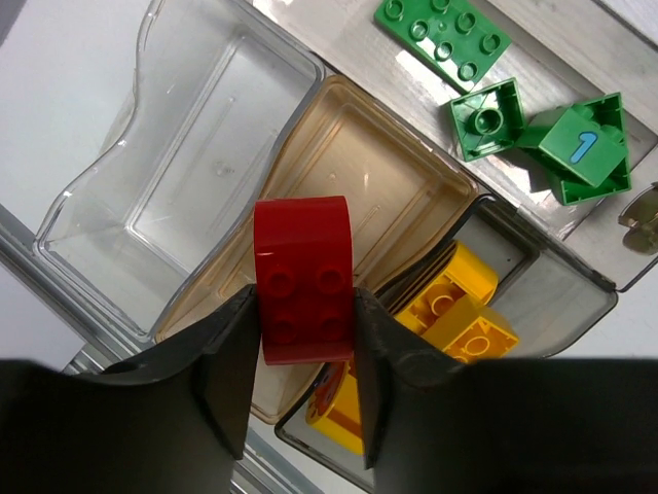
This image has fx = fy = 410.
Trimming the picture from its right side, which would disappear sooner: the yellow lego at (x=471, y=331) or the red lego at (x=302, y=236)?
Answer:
the yellow lego
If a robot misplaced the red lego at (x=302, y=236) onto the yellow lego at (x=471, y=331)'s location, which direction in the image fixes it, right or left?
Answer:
left
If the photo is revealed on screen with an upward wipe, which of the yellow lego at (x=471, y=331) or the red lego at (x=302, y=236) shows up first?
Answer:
the yellow lego
